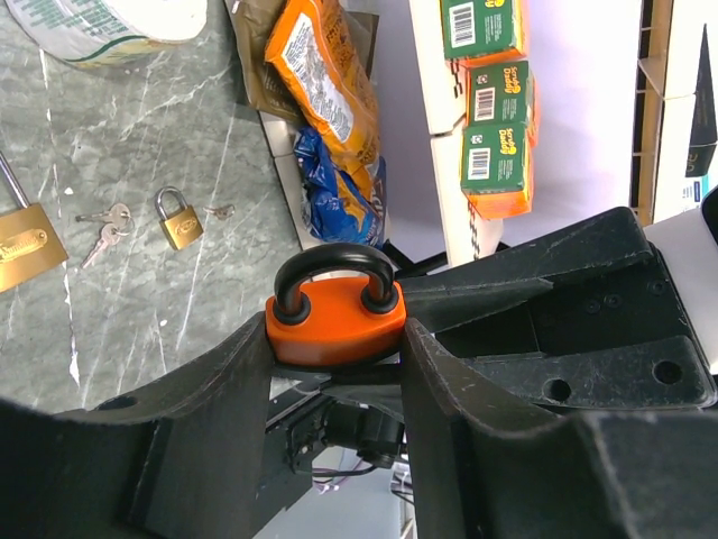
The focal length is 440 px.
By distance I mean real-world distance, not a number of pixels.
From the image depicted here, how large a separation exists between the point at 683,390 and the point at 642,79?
53.0cm

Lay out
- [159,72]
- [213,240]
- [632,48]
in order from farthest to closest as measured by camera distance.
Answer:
1. [632,48]
2. [213,240]
3. [159,72]

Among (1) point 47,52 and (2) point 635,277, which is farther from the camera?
(1) point 47,52

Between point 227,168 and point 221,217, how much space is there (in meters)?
0.055

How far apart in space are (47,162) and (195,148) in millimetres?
147

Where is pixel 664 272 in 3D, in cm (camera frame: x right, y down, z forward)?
(11.0, 0.0, 15.6)

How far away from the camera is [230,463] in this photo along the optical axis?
93mm

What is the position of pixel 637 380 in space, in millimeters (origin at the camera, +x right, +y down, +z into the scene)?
(90, 35, 139)

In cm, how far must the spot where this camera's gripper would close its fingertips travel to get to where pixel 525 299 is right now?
7.8

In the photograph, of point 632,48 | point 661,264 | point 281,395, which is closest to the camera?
point 661,264

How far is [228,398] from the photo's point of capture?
91 mm

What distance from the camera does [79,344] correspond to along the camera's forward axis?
348mm

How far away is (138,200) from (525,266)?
1.151 feet

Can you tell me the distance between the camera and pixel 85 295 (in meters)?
0.352

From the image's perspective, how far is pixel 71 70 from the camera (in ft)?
1.108

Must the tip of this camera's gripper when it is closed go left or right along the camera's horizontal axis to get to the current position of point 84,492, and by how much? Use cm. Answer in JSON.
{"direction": "left", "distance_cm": 2.5}

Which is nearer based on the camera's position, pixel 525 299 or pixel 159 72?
pixel 525 299

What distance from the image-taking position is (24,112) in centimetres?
31.0

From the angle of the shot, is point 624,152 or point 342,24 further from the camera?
point 624,152

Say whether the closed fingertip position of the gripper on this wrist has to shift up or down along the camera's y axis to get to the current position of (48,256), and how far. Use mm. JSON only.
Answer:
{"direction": "up", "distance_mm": 29}

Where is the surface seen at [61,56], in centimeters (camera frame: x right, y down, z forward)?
(-22.1, -16.0, 32.3)

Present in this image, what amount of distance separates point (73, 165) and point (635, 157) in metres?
0.648

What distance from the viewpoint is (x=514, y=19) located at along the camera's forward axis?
1.301 ft

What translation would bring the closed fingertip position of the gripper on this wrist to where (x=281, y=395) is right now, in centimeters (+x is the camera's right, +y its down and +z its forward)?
(-9.7, 14.8, 44.0)

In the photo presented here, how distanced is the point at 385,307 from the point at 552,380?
6.5 cm

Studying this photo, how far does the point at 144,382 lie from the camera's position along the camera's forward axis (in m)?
0.401

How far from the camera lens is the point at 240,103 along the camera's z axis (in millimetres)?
504
